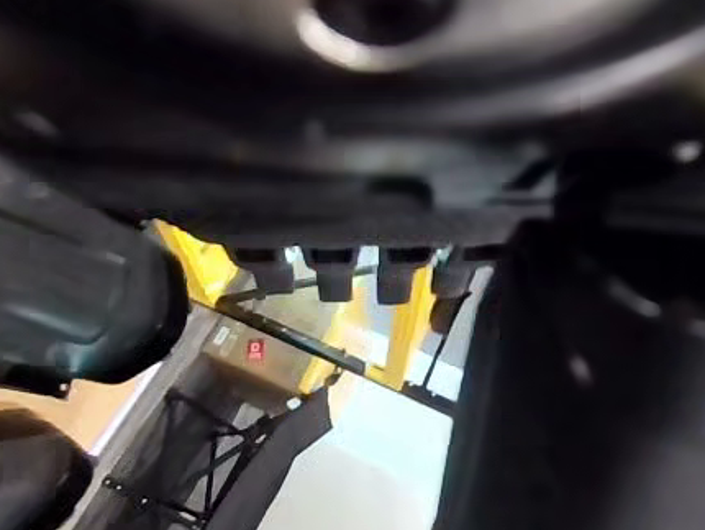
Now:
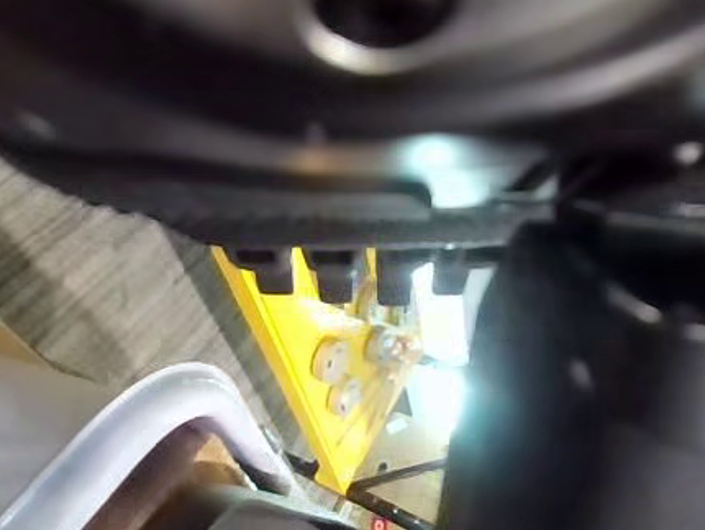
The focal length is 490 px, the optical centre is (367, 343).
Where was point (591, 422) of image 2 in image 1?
on the gripper
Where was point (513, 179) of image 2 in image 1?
on the gripper
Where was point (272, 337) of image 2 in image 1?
hidden
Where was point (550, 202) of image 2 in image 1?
on the gripper
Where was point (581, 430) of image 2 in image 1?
on the gripper
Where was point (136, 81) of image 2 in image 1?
on the gripper
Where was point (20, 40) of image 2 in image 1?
on the gripper
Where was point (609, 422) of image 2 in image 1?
on the gripper
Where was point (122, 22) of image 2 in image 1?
on the gripper
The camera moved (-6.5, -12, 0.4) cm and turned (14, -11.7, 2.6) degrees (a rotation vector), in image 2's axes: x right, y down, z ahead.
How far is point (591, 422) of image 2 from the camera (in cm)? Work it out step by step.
Match in image 1: it moves with the camera, so can't triangulate
Depth ≈ 4.6 cm
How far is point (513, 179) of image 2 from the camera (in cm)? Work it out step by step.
Match in image 1: it moves with the camera, so can't triangulate
Depth ≈ 5.0 cm
